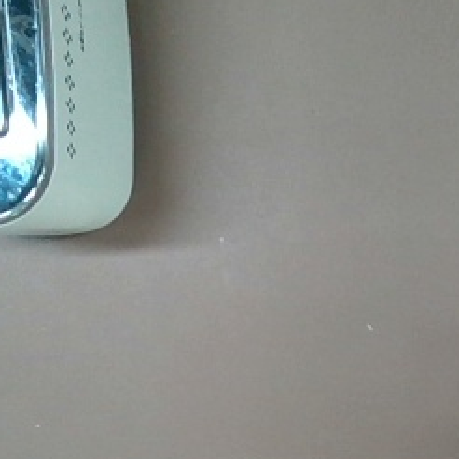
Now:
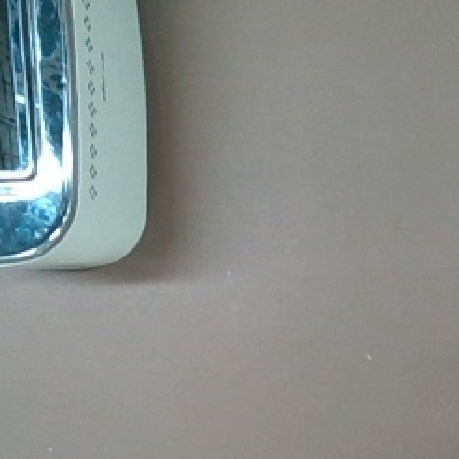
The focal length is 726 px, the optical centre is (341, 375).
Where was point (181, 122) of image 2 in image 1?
[169, 78]
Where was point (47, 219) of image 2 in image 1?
[21, 178]
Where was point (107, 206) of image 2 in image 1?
[88, 165]
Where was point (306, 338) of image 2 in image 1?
[304, 308]
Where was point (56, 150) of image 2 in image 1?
[29, 103]
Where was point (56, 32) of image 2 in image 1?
out of view
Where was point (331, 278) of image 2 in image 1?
[329, 244]
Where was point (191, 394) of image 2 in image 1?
[183, 367]
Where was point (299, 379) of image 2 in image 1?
[296, 351]
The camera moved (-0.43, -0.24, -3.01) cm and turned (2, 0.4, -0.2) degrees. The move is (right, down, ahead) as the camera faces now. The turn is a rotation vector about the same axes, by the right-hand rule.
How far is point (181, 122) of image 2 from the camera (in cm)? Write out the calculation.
Same point in image 1: (169, 78)
Lens distortion: small
Without the rotation = (169, 78) rotated by (-2, -0.4, 0.2) degrees = (167, 106)
Parallax in y = 106 - 122 = -16 px
Pixels from centre = 106 - 375 = -269 px
Depth = (focal length * move down - pixels from centre * move ahead) / parallax = (726 * (-0.24) - (-269) * (-3.01)) / (-16) = (-174.24 - 809.69) / (-16) = -983.93 / (-16) = 61.5 cm
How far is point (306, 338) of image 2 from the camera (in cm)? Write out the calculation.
Same point in image 1: (304, 308)
Lens distortion: small
Without the rotation = (304, 308) rotated by (-2, -0.4, 0.2) degrees = (299, 333)
Parallax in x = 299 - 306 = -7 px, too small to triangulate
Estimated depth ~ 62.8 cm
